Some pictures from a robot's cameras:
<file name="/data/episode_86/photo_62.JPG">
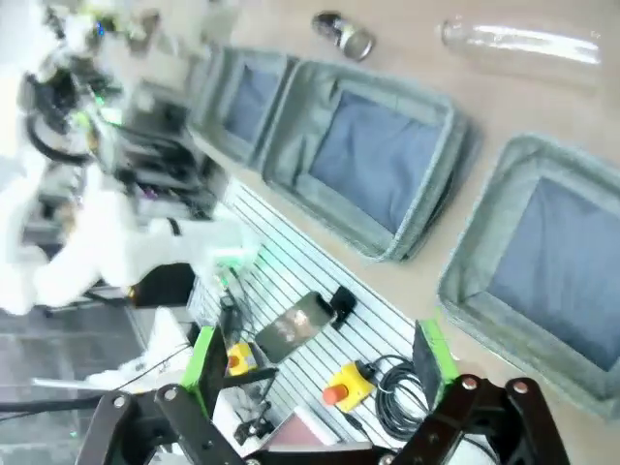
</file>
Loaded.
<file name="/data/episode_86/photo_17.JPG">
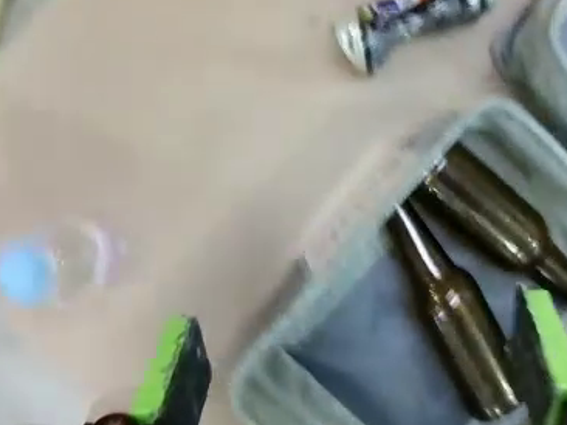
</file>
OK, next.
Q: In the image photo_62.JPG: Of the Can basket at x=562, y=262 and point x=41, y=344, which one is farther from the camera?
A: point x=41, y=344
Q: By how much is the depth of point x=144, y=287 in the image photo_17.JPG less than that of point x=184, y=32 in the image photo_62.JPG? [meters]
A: 1.31 m
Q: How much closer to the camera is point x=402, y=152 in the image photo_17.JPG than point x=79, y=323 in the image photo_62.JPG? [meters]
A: 2.42 m
